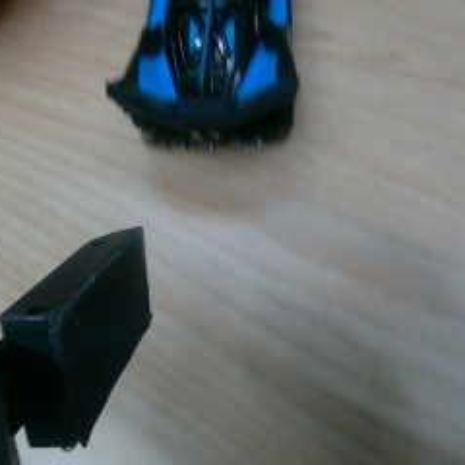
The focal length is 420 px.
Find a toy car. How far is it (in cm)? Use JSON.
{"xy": [206, 90], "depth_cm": 15.5}
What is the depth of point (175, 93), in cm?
15.3
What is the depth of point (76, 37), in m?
0.214
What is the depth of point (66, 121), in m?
0.186
